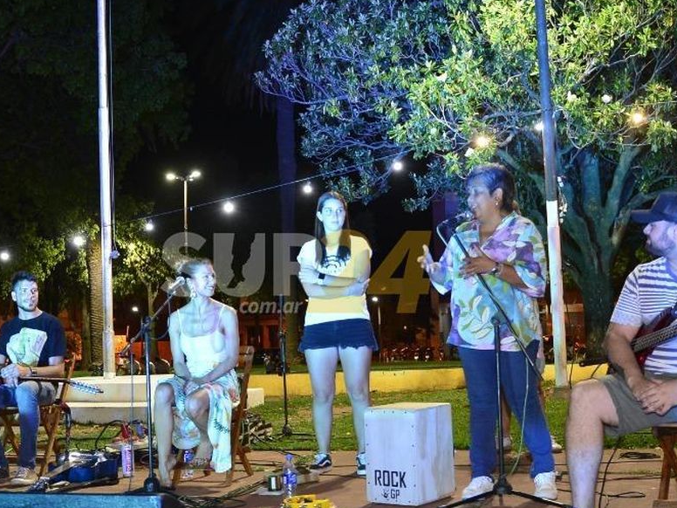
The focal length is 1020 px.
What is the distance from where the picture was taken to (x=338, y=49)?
53.7ft

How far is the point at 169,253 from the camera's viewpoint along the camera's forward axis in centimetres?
2990

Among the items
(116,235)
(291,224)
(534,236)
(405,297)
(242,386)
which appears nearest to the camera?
(534,236)

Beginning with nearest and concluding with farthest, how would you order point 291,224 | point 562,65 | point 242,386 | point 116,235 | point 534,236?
1. point 534,236
2. point 242,386
3. point 562,65
4. point 116,235
5. point 291,224

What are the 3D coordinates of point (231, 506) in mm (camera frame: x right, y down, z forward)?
(-601, 1420, 5706)

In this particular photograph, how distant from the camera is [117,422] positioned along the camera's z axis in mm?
8747

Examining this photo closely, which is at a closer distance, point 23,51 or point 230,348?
point 230,348

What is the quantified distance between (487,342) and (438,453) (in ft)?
2.19

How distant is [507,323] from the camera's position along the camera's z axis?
213 inches

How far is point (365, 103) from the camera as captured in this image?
1674cm

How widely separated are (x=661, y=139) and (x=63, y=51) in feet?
31.5

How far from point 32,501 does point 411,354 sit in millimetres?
35984

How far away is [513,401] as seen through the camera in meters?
5.54

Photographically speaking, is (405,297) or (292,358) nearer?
(292,358)

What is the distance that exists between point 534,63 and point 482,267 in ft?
35.2

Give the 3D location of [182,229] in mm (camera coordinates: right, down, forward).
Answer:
(-5202, -828, 33956)

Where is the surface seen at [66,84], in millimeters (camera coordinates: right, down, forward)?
(-4607, -2875, 17203)

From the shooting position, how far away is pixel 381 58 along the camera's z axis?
16.2 m

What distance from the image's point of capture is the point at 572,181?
710 inches

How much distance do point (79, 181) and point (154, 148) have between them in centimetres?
305

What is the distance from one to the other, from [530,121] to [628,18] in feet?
7.37

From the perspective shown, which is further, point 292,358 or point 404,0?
point 292,358

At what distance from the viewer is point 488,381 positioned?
547 cm
